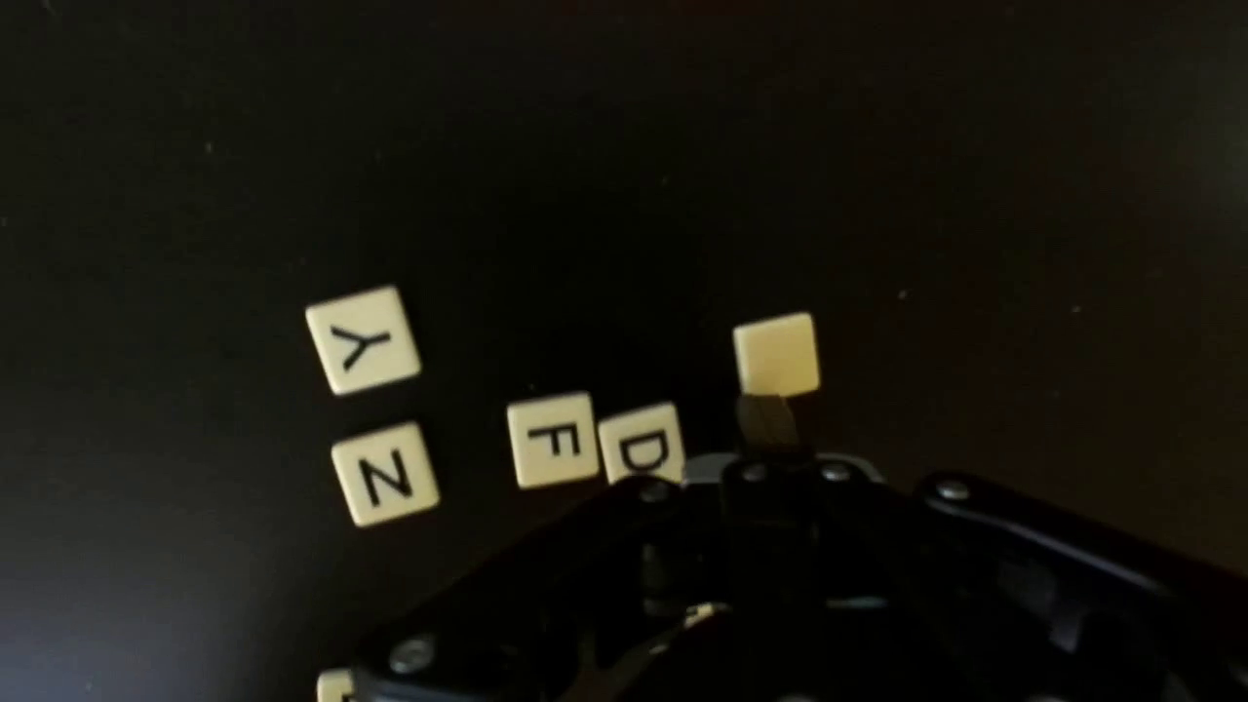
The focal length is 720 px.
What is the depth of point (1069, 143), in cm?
17.5
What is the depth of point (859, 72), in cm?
16.1
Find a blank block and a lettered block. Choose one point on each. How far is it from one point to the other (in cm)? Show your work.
Blank block: pixel (777, 354), depth ≈ 17.2 cm
Lettered block: pixel (383, 469), depth ≈ 15.9 cm
Difference in the image plane ≈ 9.4 cm
Depth difference = 17.2 - 15.9 = 1.3 cm
Total distance = √(difference in the image plane² + depth difference²) = √(9.4² + 1.3²) = 9.5 cm
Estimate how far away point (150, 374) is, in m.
0.147
